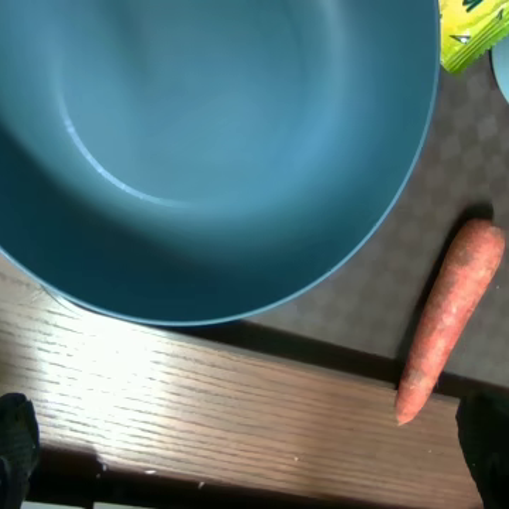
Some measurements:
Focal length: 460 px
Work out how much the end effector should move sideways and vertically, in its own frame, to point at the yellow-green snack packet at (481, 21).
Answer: right by 106 mm, up by 76 mm
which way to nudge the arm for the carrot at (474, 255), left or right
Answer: right
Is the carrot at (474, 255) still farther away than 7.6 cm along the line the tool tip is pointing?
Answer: yes
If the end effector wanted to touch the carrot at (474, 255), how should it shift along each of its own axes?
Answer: right by 132 mm, down by 42 mm, forward by 163 mm
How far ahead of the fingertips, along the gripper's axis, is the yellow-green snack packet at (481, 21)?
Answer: 157 mm
